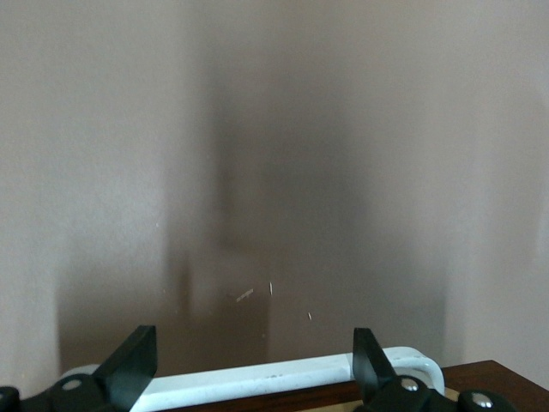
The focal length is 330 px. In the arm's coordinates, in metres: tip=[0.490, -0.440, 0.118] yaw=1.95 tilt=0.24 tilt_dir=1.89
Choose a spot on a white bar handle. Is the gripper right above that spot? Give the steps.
White bar handle: pixel (283, 378)
Going straight down, the gripper lands at: (229, 267)
Gap right in the picture ≈ 0.010 m
Gap up in the picture ≈ -0.017 m
Picture right, in the arm's axes = (cos(yaw), sin(yaw)) = (cos(1.95), sin(1.95)) = (-0.370, 0.929)
Picture up, in the arm's axes = (-sin(yaw), cos(yaw)) = (-0.929, -0.370)
Move = gap right · picture right + gap up · picture up = 0.010 · (-0.370, 0.929) + (-0.017) · (-0.929, -0.370) = (0.012, 0.016) m
New position = tip + move = (0.490, -0.440) + (0.012, 0.016) = (0.502, -0.424) m
Length of the move = √(0.012² + 0.016²) = 0.02000 m
Lined up (within 0.02 m)? 0.02000 ≥ 0.02, so no
